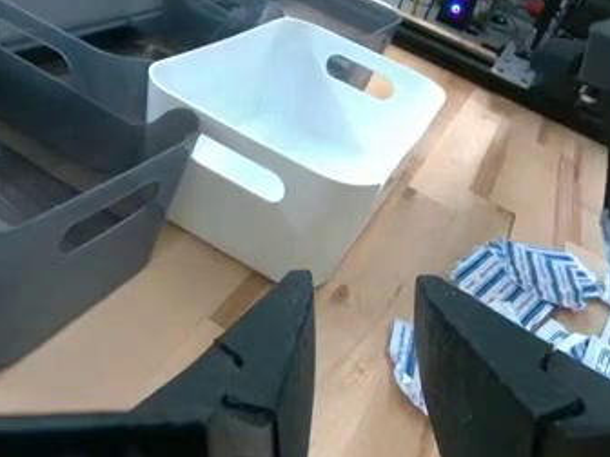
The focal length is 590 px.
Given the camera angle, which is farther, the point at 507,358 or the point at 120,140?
the point at 120,140

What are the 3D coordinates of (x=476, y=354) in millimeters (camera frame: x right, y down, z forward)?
(22, 16, 76)

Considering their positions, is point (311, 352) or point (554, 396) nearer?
point (554, 396)

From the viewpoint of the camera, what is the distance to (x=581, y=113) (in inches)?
29.05

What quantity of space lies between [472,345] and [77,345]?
0.23 m

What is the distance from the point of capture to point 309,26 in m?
0.44

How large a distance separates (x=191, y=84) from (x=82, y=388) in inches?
7.07

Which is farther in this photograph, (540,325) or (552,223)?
(552,223)

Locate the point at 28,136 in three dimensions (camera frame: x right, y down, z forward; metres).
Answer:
(-0.167, -0.056, 0.354)

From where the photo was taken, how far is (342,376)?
0.982 feet

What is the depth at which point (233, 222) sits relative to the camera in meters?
0.31

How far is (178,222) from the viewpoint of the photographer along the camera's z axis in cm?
33.2

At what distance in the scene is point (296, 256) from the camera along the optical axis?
31.3 cm

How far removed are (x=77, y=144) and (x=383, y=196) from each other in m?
0.22

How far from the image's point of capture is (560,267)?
43.5 cm

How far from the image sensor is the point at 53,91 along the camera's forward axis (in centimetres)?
32.4

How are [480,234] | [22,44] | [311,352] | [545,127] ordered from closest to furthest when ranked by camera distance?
[311,352]
[22,44]
[480,234]
[545,127]

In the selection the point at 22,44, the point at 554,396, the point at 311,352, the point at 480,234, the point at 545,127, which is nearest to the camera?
the point at 554,396

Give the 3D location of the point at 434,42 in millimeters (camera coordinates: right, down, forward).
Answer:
(184, -264, 816)

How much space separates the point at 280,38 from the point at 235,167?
171 millimetres

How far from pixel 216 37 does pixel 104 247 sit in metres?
0.31

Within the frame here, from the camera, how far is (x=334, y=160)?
0.47 meters
